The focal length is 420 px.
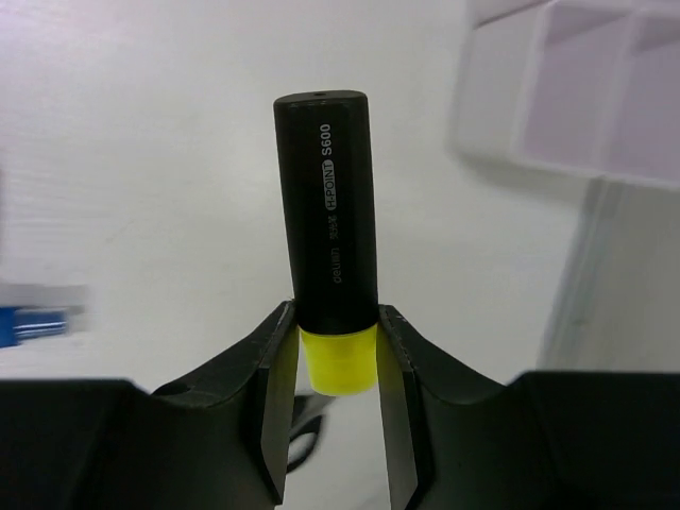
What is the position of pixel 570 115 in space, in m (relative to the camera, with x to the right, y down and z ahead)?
(0.152, -0.090, 0.270)

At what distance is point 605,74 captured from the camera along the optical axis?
0.263 m

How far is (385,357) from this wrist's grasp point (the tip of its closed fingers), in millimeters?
57

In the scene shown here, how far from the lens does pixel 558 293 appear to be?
1.323 ft

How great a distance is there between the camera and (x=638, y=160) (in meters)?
0.271

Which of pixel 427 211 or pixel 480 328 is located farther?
pixel 480 328

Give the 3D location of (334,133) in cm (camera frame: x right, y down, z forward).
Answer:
(-0.1, -3.1, 10.9)

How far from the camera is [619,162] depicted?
272mm

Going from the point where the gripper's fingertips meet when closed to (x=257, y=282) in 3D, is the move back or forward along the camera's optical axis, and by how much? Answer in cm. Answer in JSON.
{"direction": "forward", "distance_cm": 13.9}

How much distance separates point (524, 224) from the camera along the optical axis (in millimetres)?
363

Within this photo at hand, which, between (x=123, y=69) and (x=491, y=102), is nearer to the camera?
(x=123, y=69)

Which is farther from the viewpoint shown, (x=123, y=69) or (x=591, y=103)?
(x=591, y=103)

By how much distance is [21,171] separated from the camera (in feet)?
0.733

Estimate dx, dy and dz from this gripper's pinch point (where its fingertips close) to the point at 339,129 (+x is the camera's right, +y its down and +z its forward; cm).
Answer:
(0.1, -5.3, -4.0)

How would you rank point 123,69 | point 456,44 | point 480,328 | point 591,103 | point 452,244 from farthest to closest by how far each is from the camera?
point 480,328, point 452,244, point 456,44, point 591,103, point 123,69

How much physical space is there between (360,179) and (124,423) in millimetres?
92

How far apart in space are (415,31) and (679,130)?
18.2cm

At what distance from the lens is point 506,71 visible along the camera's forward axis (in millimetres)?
268

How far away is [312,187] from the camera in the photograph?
0.375 feet

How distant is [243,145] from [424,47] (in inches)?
5.62

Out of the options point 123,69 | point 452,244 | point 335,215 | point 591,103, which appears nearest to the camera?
point 335,215

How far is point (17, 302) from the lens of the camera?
0.784 feet

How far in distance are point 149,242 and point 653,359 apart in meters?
0.494

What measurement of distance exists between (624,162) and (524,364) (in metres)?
0.220

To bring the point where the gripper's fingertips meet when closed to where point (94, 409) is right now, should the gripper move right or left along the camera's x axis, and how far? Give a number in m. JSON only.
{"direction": "left", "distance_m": 0.019}

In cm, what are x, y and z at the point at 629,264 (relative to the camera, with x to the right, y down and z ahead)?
(31.2, 1.1, 44.1)

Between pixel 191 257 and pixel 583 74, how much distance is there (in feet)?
0.907
